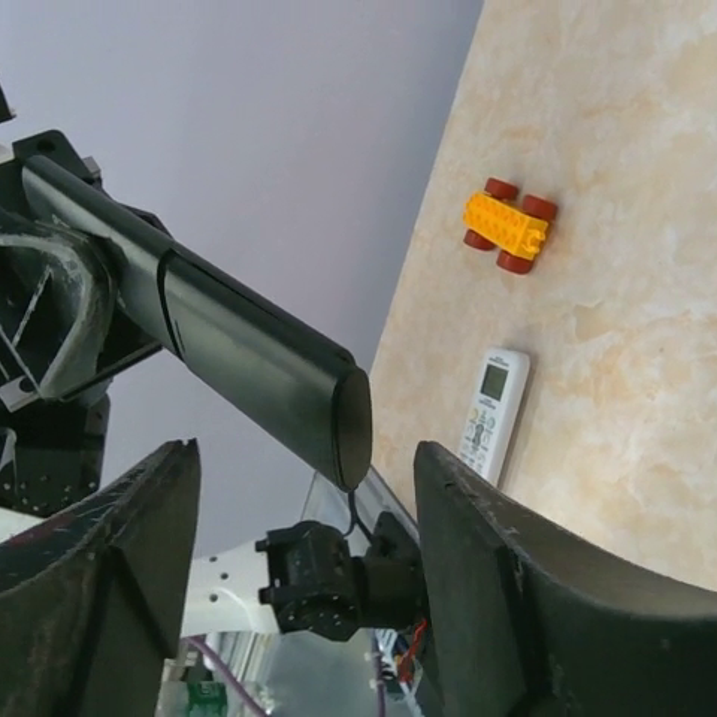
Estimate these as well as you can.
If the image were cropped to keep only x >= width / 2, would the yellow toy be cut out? no
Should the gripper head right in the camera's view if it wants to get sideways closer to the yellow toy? yes
